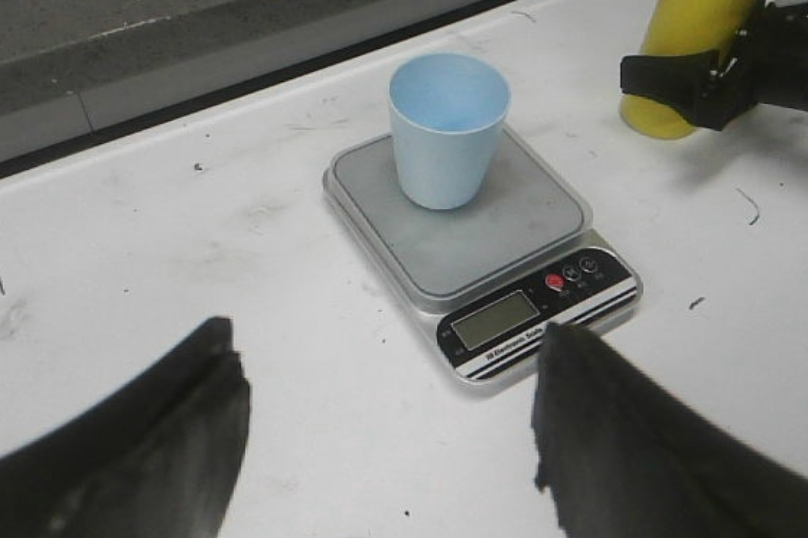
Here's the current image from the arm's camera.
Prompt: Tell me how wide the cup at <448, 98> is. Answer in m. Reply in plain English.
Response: Close to 0.064 metres.

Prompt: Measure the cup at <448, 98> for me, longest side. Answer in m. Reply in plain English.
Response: I make the cup at <448, 98> about 0.099 metres.

